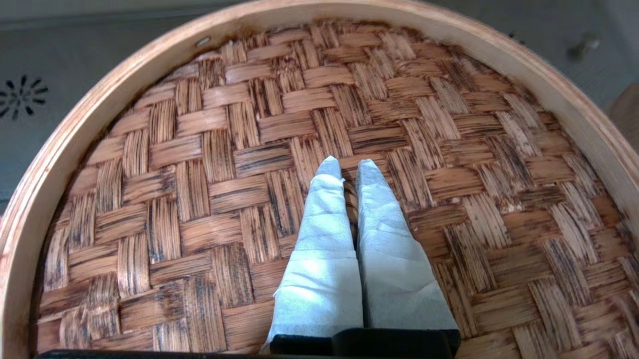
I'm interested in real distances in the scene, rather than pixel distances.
- How far does the point at [369, 27] sit from the point at [188, 51]?
- 106 millimetres
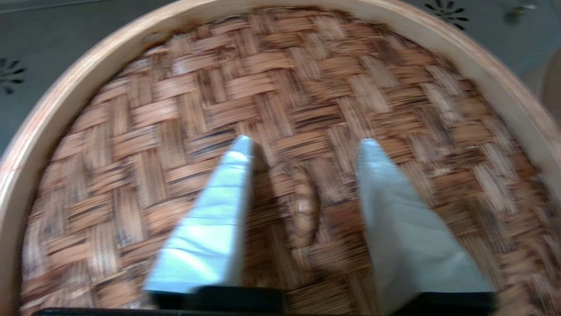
- How far does the point at [110, 138] sit from the point at [336, 59]?
- 132 millimetres
